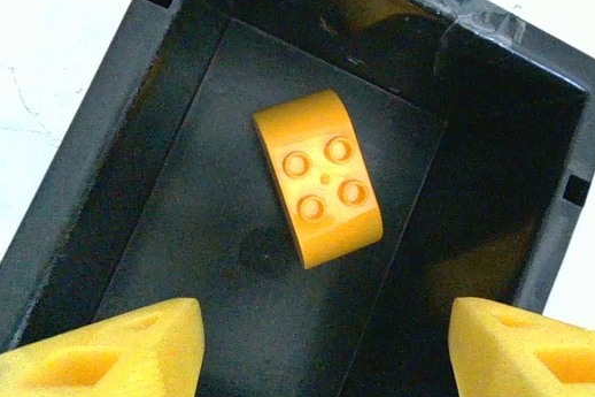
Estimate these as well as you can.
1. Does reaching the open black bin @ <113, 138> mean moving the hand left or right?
left
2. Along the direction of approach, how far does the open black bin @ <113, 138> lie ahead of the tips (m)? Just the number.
0.020
